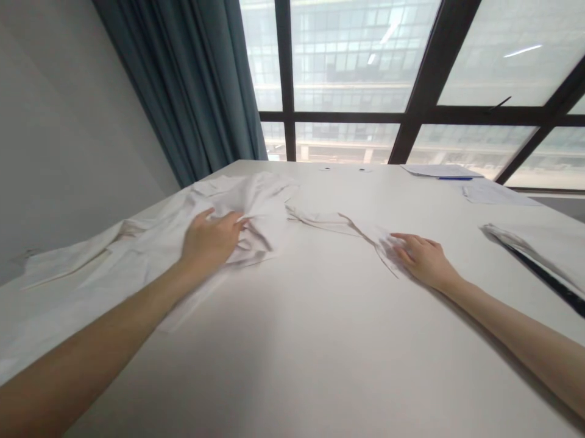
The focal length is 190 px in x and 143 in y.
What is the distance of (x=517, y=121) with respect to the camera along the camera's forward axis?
106.5cm

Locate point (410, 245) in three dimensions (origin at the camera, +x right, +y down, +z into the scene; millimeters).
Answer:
(217, 66, 332)

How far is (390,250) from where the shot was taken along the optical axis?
1.248ft

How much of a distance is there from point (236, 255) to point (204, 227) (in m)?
0.086

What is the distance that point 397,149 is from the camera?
129.0 cm

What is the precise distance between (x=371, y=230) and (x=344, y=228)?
6.3 centimetres

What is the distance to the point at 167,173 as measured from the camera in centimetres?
138.9

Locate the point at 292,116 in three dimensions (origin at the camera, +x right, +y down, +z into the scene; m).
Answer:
(0.005, -0.895, 1.245)

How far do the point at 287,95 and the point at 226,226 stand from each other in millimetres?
1387

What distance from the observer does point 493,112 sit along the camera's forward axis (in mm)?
1071

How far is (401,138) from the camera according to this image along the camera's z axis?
124.3 cm

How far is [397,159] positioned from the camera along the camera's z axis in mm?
1323

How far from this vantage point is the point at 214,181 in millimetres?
613

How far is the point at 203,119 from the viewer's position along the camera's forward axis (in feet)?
3.941

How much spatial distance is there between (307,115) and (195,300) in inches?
58.33

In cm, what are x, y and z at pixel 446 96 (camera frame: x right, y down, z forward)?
(91.6, -97.0, 105.1)
